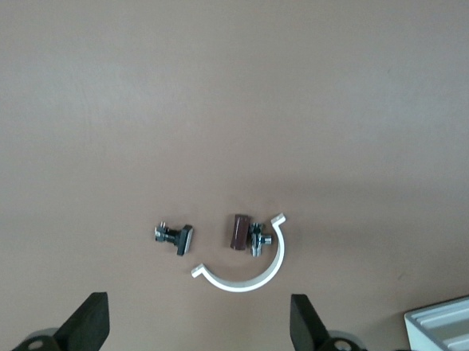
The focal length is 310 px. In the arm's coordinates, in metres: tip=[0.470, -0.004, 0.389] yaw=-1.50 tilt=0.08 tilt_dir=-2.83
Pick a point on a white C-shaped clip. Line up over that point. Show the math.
White C-shaped clip: at (262, 278)
Spot straight below the gripper: (208, 193)
Offset right in the picture ≈ 0.095 m
Offset up in the picture ≈ -0.160 m
Picture right, in the arm's axes = (cos(yaw), sin(yaw)) = (cos(-1.50), sin(-1.50)) = (0.071, -0.997)
Picture up, in the arm's axes = (-sin(yaw), cos(yaw)) = (0.997, 0.071)
Move = offset right · picture right + offset up · picture up = 0.095 · (0.071, -0.997) + (-0.160) · (0.997, 0.071) = (-0.153, -0.106) m
New position = tip + move = (0.470, -0.004) + (-0.153, -0.106) = (0.317, -0.110) m
Length of the move = √((-0.153)² + (-0.106)²) = 0.186 m
Lined up before the move (within 0.02 m)? 0.186 ≥ 0.02, so no
